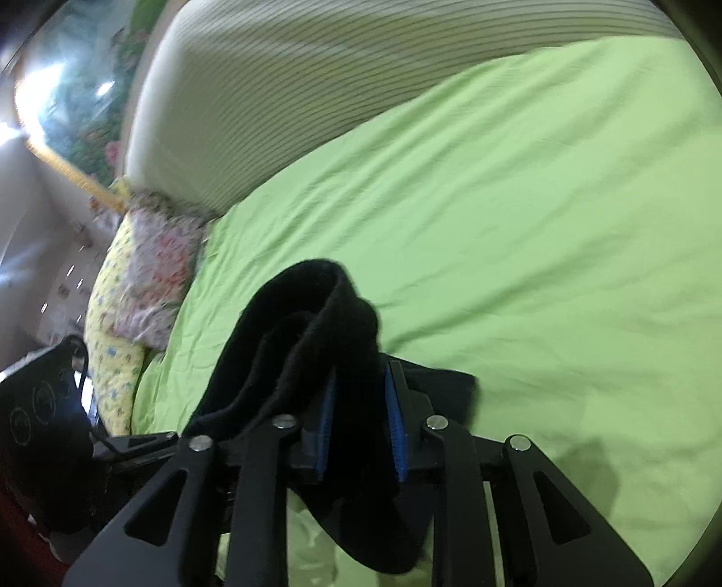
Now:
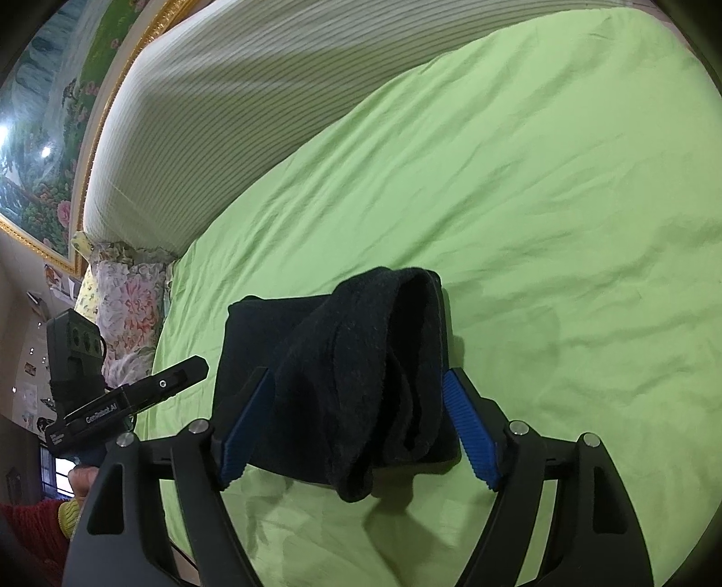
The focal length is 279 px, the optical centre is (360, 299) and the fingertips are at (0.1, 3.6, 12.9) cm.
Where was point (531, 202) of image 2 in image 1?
[623, 310]
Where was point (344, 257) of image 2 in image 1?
[378, 285]
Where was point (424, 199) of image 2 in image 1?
[492, 246]
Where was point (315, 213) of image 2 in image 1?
[358, 215]
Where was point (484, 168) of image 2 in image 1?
[582, 229]
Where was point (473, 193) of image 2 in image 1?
[558, 265]
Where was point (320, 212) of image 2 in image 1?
[364, 215]
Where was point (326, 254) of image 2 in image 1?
[361, 273]
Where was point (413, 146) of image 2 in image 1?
[493, 162]
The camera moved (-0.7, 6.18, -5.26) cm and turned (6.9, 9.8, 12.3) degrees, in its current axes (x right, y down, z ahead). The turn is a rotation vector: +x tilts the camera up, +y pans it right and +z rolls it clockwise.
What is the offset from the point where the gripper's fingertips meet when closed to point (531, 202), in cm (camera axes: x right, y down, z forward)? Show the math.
Same point in image 1: (623, 310)
Lens distortion: too large to triangulate
Estimated depth ≈ 17.7 cm
Right of the camera ≈ 13.2 cm
Down from the camera ≈ -7.6 cm
Offset = (right, down, depth) - fingertips = (13.2, -7.6, 17.7) - (0.1, 3.6, 12.9) = (13.1, -11.2, 4.8) cm
Would the fingertips close on that exact spot? no
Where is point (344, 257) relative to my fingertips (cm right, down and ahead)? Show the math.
Same point in image 1: (378, 285)
Lens distortion: small
Corrected for the turn = (378, 285) rotated by (-6.9, -9.8, -12.3) degrees = (331, 320)
Disparity in y = 320 - 257 = 63 px
Pixels from centre = 320 - 299 = 21 px
Depth = (focal length × move down - pixels from centre × move ahead) / disparity = (279 × 6.18 - 21 × (-5.26)) / 63 = (1724.22 - (-110.46)) / 63 = 1834.68 / 63 = 29.1 cm
Right of the camera = (x - centre x) × depth / focal length = (344 - 360) × 29.1 / 279 = -1.7 cm
Down from the camera = (y - centre y) × depth / focal length = (257 - 299) × 29.1 / 279 = -4.4 cm
Offset = (right, down, depth) - fingertips = (-1.7, -4.4, 29.1) - (0.1, 3.6, 12.9) = (-1.8, -8.0, 16.2) cm
Would the fingertips close on that exact spot? no
